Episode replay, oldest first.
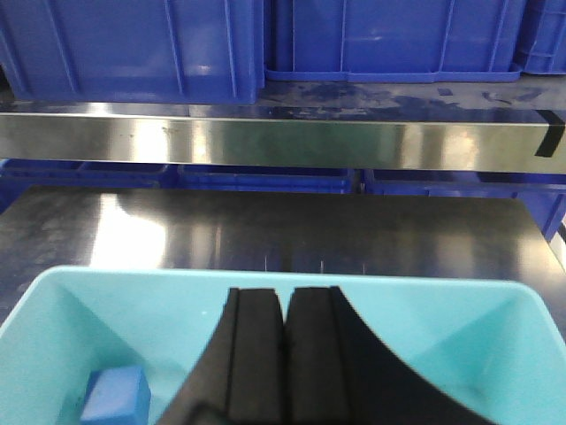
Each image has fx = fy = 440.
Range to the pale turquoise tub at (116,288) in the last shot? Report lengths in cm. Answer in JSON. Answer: {"result_cm": 29.8}
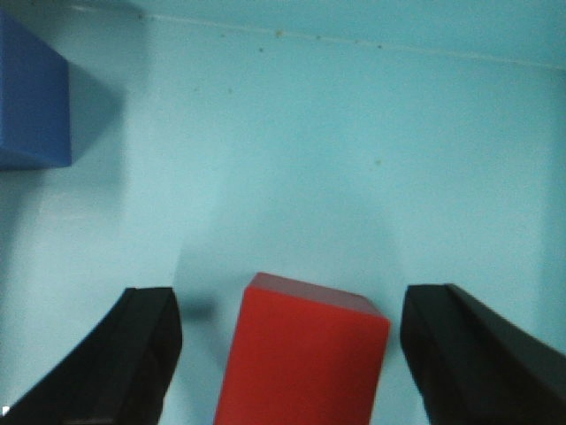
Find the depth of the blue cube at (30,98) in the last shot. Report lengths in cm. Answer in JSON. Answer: {"result_cm": 12.2}
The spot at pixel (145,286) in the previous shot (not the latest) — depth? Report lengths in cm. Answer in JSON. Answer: {"result_cm": 29.6}
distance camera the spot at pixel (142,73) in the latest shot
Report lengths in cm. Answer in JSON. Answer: {"result_cm": 14.8}
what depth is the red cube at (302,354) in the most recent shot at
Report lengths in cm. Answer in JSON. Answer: {"result_cm": 10.7}
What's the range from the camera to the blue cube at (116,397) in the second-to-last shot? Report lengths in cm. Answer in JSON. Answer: {"result_cm": 28.8}
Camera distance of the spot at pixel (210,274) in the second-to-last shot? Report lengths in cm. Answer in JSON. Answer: {"result_cm": 28.9}
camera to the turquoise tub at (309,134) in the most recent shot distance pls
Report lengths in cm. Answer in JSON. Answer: {"result_cm": 14.7}
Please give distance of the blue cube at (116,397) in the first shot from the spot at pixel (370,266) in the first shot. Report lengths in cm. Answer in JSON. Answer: {"result_cm": 25.0}
